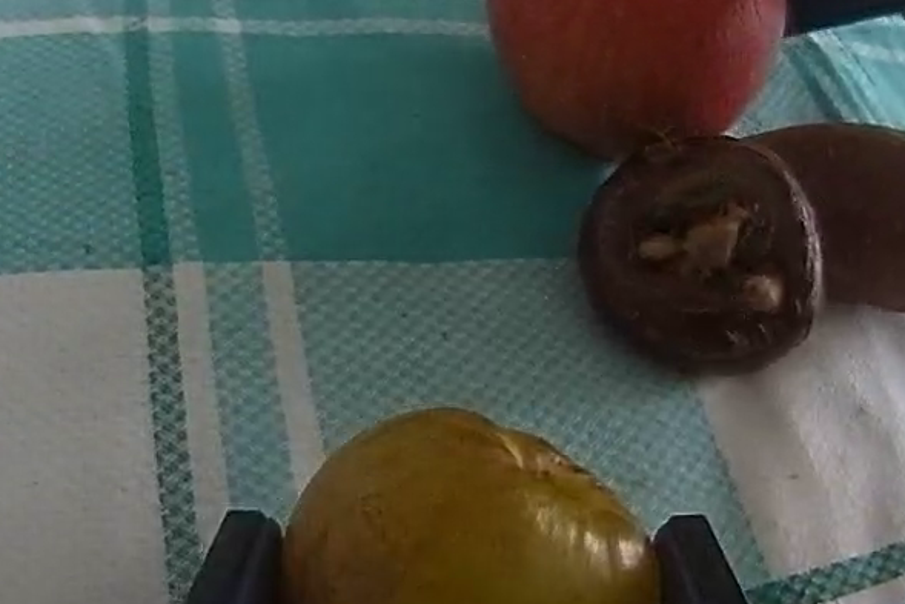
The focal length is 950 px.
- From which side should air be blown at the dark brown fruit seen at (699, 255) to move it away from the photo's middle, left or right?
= left
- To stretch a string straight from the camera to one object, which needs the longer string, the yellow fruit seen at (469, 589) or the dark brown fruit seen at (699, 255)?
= the dark brown fruit
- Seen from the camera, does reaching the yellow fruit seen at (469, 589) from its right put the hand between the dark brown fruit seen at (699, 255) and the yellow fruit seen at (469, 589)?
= yes
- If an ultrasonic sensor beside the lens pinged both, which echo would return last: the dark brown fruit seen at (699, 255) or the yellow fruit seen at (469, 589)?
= the dark brown fruit
